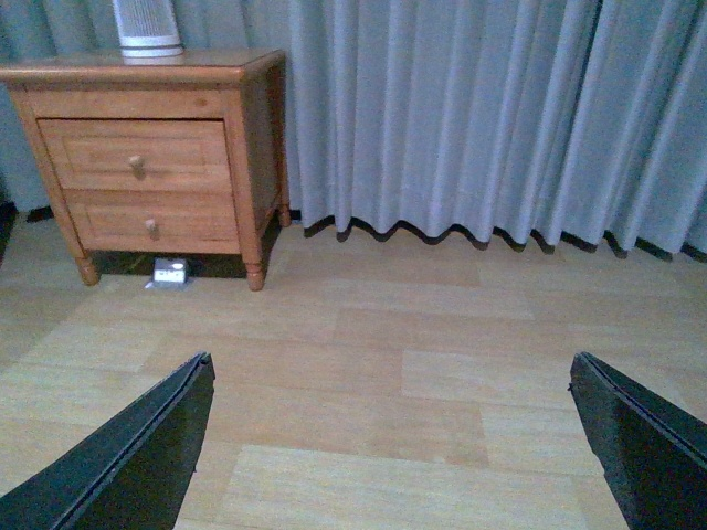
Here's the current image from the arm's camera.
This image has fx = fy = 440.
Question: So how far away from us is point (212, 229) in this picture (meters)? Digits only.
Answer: 0.936

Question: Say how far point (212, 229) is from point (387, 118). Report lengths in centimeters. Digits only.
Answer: 46.9

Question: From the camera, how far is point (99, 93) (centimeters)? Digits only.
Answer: 81.4

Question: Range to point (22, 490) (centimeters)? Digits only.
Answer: 6.3

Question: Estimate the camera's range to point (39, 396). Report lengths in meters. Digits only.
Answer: 0.777

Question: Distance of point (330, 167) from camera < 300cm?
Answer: yep

